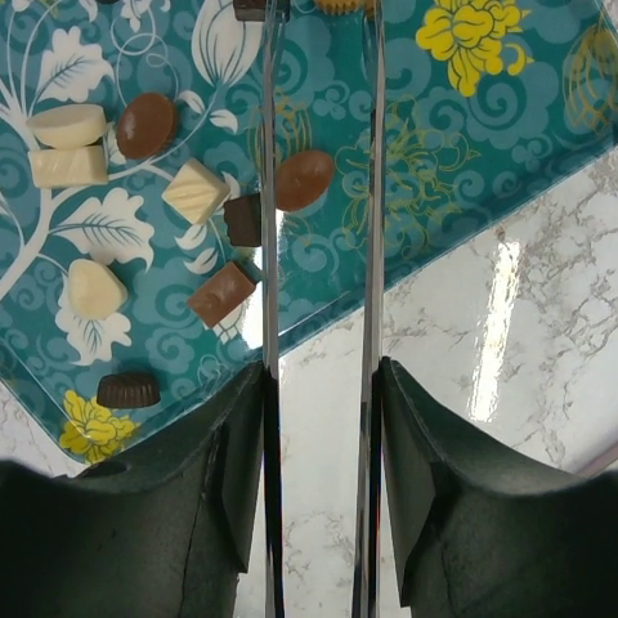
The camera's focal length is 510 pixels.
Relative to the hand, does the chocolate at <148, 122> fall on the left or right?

left

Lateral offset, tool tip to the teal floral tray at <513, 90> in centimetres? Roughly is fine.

10 centimetres to the right

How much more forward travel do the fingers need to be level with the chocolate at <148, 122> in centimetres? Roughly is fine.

15 centimetres

